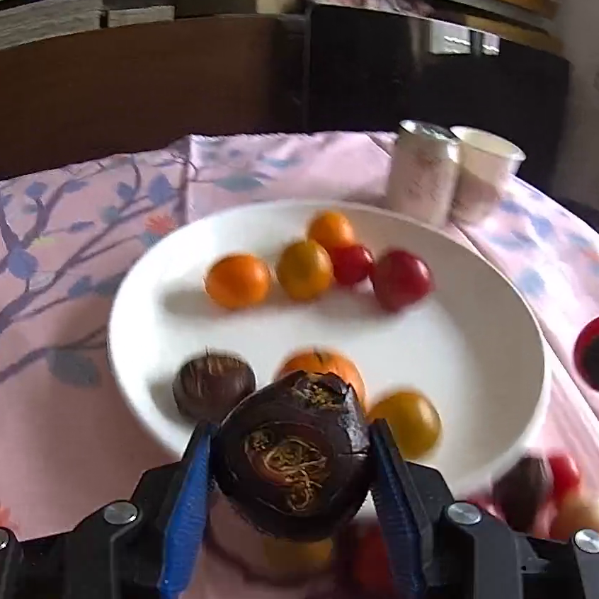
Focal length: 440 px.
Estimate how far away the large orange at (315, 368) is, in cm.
20.9
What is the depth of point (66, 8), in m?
0.732
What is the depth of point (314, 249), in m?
0.275
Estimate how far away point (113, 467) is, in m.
0.193
